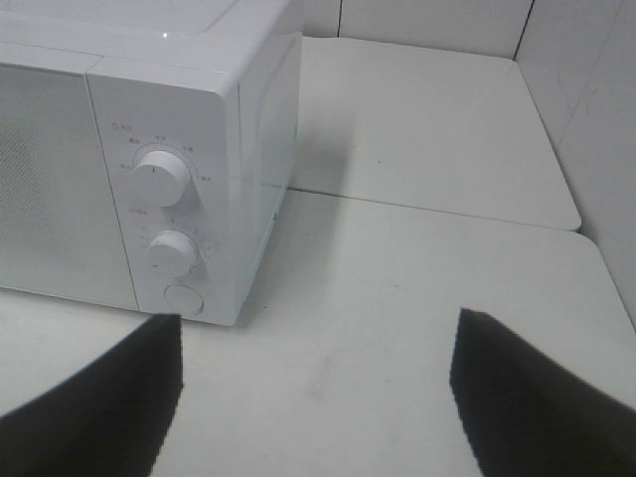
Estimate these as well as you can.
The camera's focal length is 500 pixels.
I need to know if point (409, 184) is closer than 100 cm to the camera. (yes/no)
Yes

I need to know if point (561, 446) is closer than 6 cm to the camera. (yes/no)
No

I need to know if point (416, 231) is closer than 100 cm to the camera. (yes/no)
Yes

